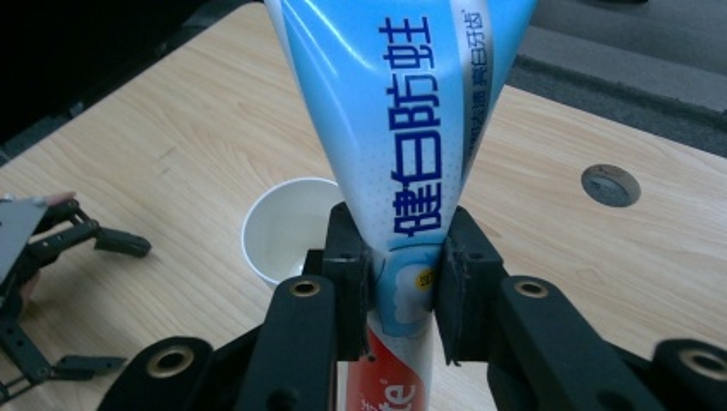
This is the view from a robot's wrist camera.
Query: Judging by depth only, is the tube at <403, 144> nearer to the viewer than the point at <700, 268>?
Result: yes
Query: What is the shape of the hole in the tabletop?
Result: The hole in the tabletop is round.
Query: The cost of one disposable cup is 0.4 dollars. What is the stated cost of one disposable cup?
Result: 0.4 dollars.
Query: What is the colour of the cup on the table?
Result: White.
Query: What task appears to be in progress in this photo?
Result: A gripper is holding a tube above a table.
